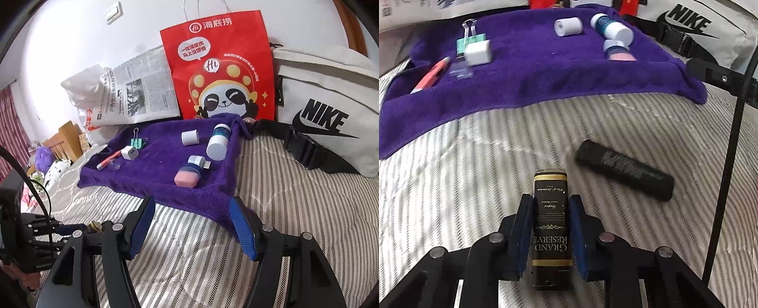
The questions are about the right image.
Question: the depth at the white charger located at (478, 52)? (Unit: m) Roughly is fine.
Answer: 0.19 m.

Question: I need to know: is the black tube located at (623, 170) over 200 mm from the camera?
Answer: No.

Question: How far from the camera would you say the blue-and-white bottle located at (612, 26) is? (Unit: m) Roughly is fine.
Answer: 0.24 m.

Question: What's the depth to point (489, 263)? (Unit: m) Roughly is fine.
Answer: 0.06 m.

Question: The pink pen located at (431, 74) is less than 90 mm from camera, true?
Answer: No.

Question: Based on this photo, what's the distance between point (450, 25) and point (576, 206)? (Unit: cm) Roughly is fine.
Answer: 34 cm.

